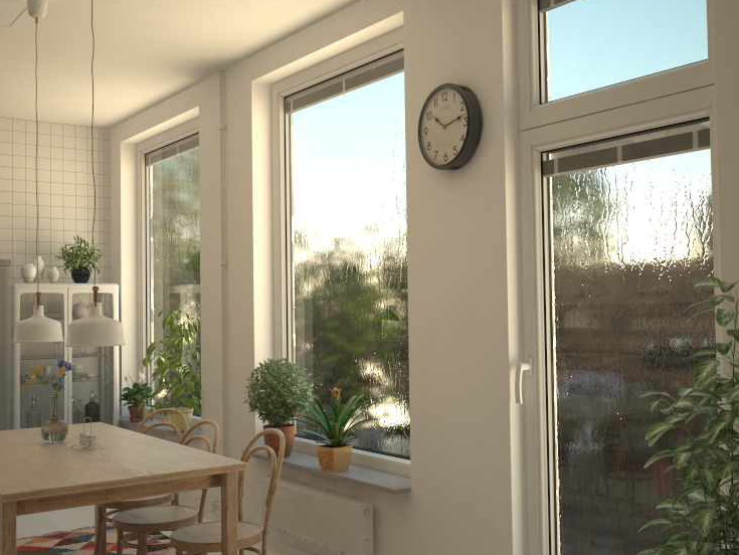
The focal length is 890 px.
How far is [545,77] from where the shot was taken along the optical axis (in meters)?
3.57

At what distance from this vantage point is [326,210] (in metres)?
5.07

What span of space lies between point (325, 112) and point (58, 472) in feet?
8.30

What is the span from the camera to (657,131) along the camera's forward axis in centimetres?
311

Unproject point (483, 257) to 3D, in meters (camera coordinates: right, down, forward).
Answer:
(0.47, -0.08, 3.70)

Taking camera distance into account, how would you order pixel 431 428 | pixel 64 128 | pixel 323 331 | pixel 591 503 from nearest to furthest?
pixel 591 503
pixel 431 428
pixel 323 331
pixel 64 128

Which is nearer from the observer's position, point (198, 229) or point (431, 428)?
point (431, 428)

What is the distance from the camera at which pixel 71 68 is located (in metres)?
5.73

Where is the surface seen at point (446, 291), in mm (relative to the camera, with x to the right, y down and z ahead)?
(340, 59, 3895)

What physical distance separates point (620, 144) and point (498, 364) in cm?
101

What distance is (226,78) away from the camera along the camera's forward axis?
18.9ft

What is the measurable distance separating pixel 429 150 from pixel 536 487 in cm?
150

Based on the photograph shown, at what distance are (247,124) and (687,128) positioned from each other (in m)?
3.12

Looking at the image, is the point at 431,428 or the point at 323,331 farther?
the point at 323,331

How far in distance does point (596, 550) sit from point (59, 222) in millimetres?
5422

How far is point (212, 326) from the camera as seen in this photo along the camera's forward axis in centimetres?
589

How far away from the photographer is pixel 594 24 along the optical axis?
11.0 ft

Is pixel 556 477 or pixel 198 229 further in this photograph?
pixel 198 229

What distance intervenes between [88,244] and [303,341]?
2968mm

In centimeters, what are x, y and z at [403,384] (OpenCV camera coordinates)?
(17, 53, 444)

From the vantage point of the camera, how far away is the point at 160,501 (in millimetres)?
4574

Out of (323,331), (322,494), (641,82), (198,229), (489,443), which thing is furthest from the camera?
(198,229)

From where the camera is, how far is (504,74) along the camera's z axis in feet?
11.9
